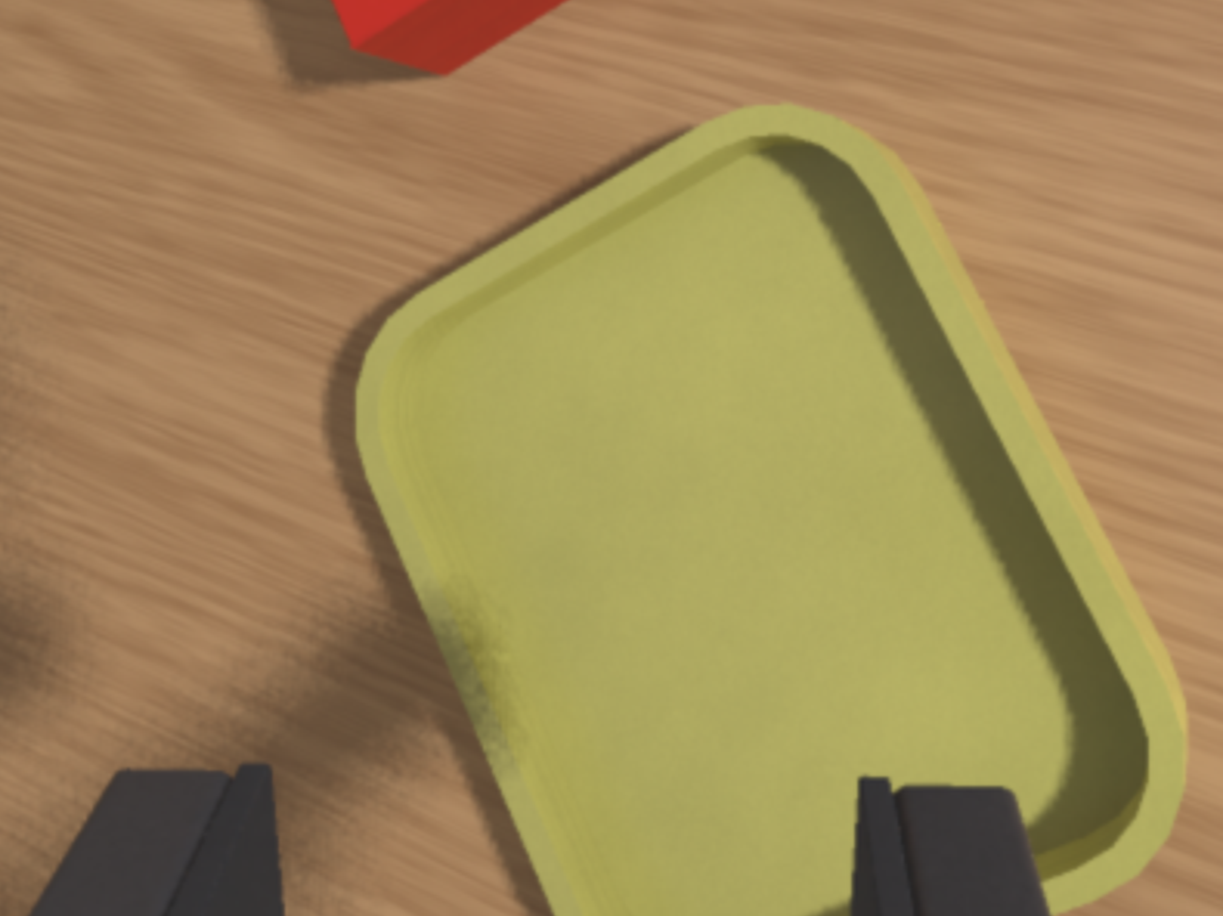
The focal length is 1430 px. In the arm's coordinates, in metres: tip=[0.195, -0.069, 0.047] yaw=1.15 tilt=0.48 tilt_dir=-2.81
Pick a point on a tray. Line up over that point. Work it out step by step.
Tray: pixel (757, 555)
Going straight down, the gripper lands at: (870, 605)
Offset right in the image ≈ -0.018 m
Offset up in the image ≈ 0.005 m
Image right, in the arm's axes = (cos(yaw), sin(yaw)) = (cos(1.15), sin(1.15)) = (0.408, 0.913)
Image up, in the arm's axes = (-sin(yaw), cos(yaw)) = (-0.913, 0.408)
Move = offset right * image right + offset up * image up = -0.018 * (0.408, 0.913) + 0.005 * (-0.913, 0.408) = (-0.012, -0.014) m
Goal = tip + move = (0.195, -0.069) + (-0.012, -0.014) = (0.183, -0.083) m
Distance to move = sqrt((-0.012)^2 + (-0.014)^2) = 0.018 m
Already lined up (within 0.02 m)? 0.018 < 0.02, so yes
